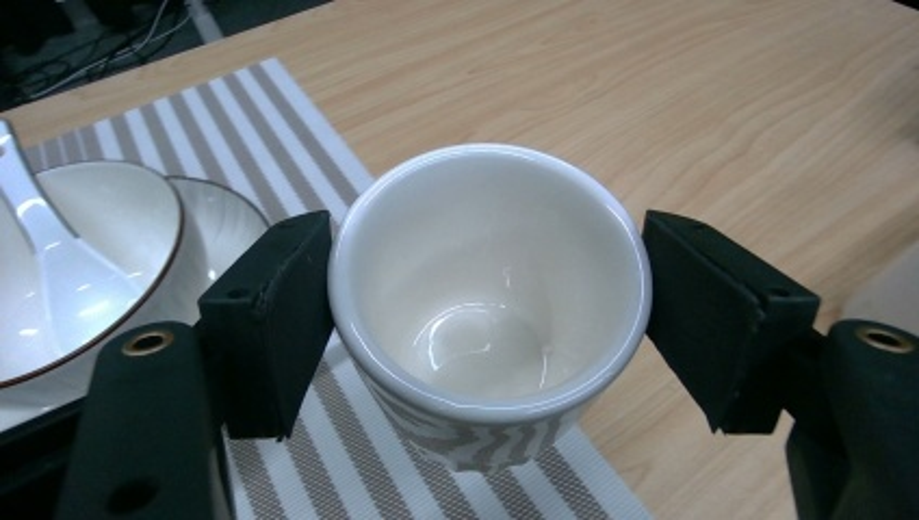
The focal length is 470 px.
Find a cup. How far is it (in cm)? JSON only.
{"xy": [488, 276], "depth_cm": 14.1}
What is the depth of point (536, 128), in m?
0.342
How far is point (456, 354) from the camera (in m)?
0.138
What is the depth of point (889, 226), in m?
0.279
